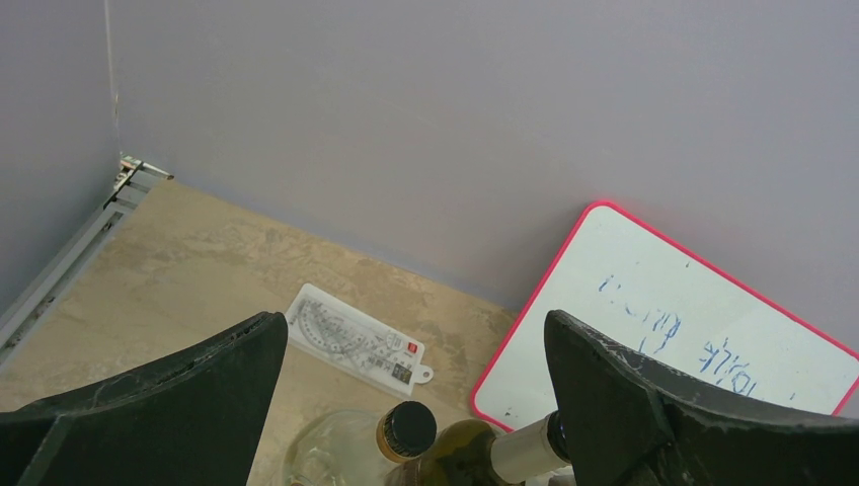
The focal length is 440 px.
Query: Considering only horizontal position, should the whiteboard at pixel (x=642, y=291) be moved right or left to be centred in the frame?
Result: left
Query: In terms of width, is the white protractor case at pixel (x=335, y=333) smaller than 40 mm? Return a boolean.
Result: false
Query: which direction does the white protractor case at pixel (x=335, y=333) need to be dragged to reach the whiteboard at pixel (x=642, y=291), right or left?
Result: right
